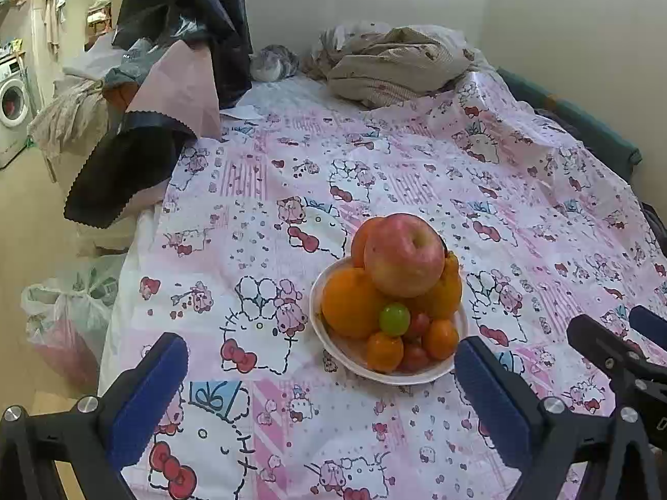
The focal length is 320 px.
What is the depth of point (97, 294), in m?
0.591
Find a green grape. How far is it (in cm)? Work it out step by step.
Pixel: (394, 319)
Edges: (394, 302), (394, 336)
Size in the image = 336 - 302 = 34 px
Physical size ≈ 3.4 cm
Distance = focal length * physical size / size in the image = 320 * 3.4 / 34 = 32.0 cm
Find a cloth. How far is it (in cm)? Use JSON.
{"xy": [497, 184], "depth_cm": 66.4}
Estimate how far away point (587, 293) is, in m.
0.409
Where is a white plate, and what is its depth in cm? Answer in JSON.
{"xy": [369, 372], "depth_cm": 29.7}
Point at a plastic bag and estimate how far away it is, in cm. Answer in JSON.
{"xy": [62, 302], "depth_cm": 56.0}
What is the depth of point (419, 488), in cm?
21.6
